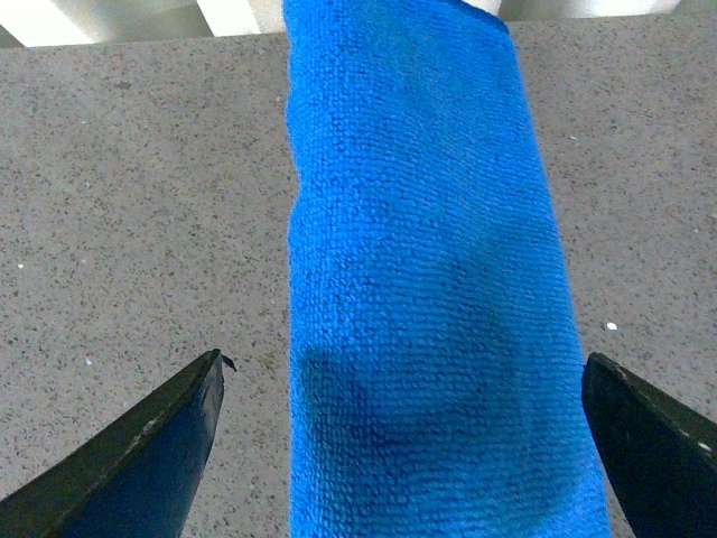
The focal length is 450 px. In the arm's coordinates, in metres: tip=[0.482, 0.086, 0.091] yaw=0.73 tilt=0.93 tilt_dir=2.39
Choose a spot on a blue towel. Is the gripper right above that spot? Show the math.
Blue towel: at (439, 425)
Spot straight below the gripper: (397, 374)
Offset right in the picture ≈ 0.010 m
Offset up in the picture ≈ -0.011 m
Picture right, in the arm's axes = (cos(yaw), sin(yaw)) = (cos(0.73), sin(0.73)) = (0.745, 0.667)
Picture up, in the arm's axes = (-sin(yaw), cos(yaw)) = (-0.667, 0.745)
Move = offset right × picture right + offset up × picture up = 0.010 × (0.745, 0.667) + (-0.011) × (-0.667, 0.745) = (0.015, -0.002) m
New position = tip + move = (0.482, 0.086) + (0.015, -0.002) = (0.497, 0.084) m
Length of the move = √(0.015² + (-0.002)²) = 0.015 m
Lined up (within 0.02 m)? 0.015 < 0.02, so yes
